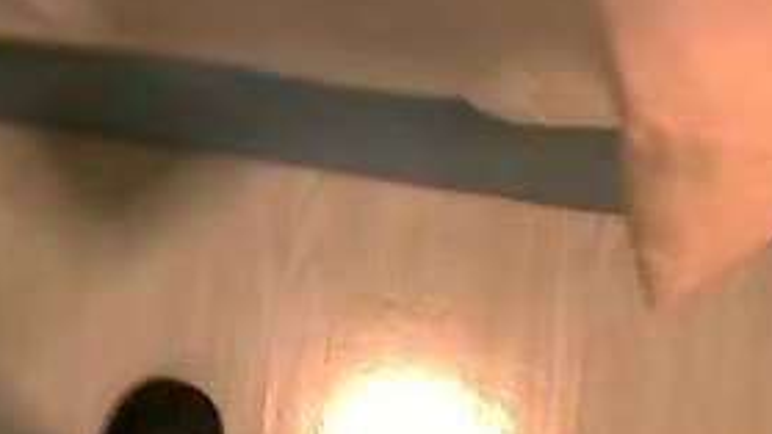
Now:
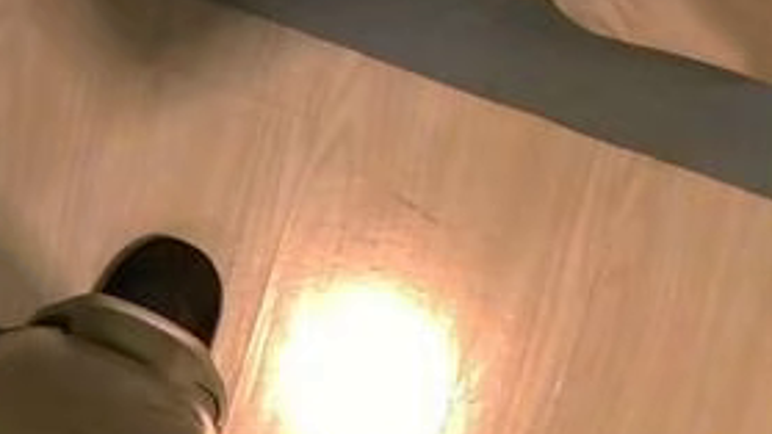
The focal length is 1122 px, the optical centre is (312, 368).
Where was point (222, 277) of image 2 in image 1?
[219, 407]
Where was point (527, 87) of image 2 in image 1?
[477, 175]
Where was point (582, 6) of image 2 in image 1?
[498, 101]
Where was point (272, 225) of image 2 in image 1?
[260, 348]
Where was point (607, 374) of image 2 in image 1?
[616, 433]
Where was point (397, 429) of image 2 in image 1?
out of view
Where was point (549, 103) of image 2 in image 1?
[503, 185]
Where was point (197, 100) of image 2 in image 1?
[168, 243]
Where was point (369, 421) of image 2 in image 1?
out of view
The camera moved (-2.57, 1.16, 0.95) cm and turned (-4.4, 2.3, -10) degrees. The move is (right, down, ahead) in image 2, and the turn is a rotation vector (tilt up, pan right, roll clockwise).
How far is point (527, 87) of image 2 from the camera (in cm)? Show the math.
In image 1: (477, 175)
Lens distortion: small
Corrected for the turn = (477, 175) rotated by (4.4, -2.3, 10) degrees = (472, 115)
Disparity in x = 472 − 527 = -55 px
Pixels from centre = 472 − 312 = 160 px
Depth = (focal length × move right − pixels from centre × move ahead) / disparity = (1122 × (-2.57) − 160 × 0.95) / (-55) = (-2883.54 − 152) / (-55) = -3035.54 / (-55) = 55.2 cm
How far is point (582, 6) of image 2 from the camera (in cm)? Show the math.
In image 1: (498, 101)
Lens distortion: small
Corrected for the turn = (498, 101) rotated by (4.4, -2.3, 10) degrees = (507, 44)
Disparity in x = 507 − 582 = -75 px
Pixels from centre = 507 − 312 = 195 px
Depth = (focal length × move right − pixels from centre × move ahead) / disparity = (1122 × (-2.57) − 195 × 0.95) / (-75) = (-2883.54 − 185.25) / (-75) = -3068.79 / (-75) = 40.9 cm
